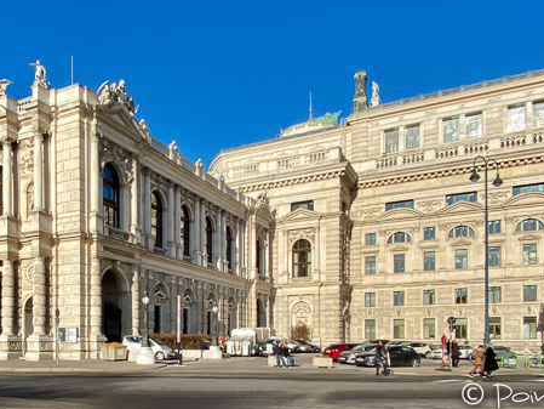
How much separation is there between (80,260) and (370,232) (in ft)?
110

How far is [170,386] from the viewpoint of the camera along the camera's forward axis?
61.7ft

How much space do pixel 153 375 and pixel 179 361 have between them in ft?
28.3

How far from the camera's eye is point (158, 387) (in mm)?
18299

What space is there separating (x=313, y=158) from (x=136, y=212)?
80.1ft

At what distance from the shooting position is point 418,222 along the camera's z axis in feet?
191

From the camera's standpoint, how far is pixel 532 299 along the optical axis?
54.6m

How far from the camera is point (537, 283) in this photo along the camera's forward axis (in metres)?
54.4

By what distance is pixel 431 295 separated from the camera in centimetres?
5751

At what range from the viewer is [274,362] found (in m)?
31.9

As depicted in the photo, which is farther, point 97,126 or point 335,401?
point 97,126

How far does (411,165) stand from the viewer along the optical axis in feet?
192

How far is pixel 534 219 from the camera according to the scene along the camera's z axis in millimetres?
55039

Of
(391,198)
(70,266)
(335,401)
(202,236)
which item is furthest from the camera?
(391,198)

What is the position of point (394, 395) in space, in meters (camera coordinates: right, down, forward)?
(3.19, 5.10, 17.35)

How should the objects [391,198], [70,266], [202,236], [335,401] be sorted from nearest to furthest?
[335,401] < [70,266] < [202,236] < [391,198]

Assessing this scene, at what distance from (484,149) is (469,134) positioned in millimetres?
3334

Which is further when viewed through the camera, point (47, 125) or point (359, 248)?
point (359, 248)

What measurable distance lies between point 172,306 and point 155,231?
545 cm

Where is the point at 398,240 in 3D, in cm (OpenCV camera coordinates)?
(1124, 334, 5938)

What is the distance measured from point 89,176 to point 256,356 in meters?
18.7

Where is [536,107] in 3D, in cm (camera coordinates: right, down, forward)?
(2225, -831, 5754)

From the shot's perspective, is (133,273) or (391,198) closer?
(133,273)
